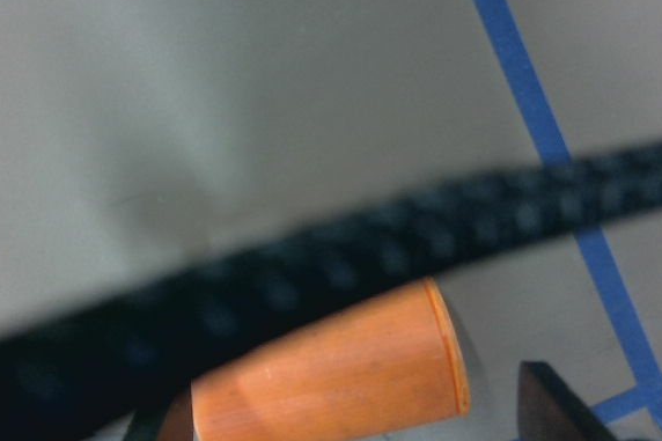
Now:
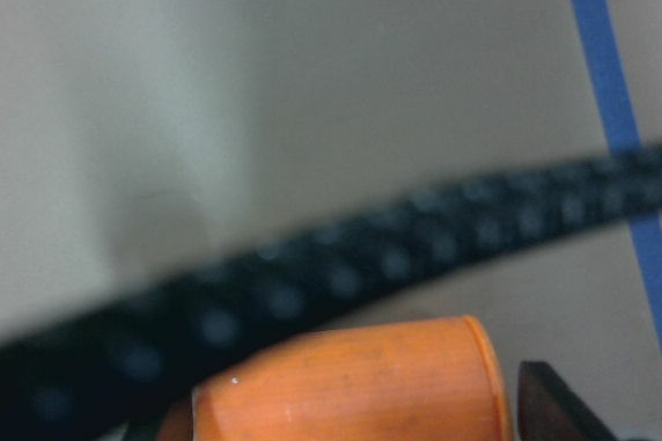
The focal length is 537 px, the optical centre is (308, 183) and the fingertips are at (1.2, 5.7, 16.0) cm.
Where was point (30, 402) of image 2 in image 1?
[31, 392]
